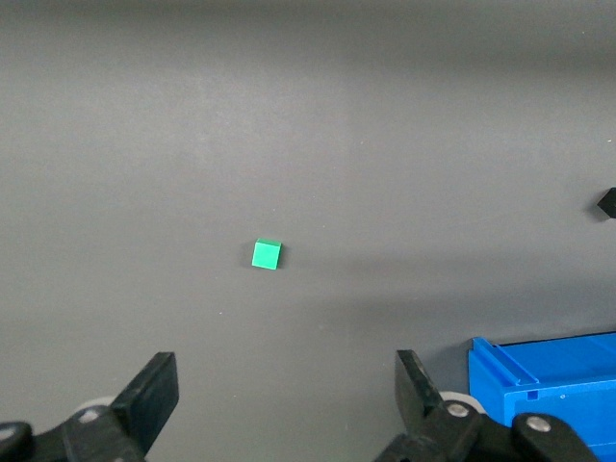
**Question:** Tell me how far into the scene the spot at pixel 549,311 sits, measured from the camera.
**Answer:** 23.7 inches

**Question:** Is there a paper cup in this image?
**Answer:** no

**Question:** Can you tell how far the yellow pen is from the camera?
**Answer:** I don't see the yellow pen anywhere in the frame.

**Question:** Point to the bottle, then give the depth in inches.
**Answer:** I'd need a view that shows the bottle, and this one doesn't.

**Question:** Less than 8 inches between the lens and the spot at pixel 353,35?
**Answer:** no

**Question:** Is a green cube in the frame?
**Answer:** yes

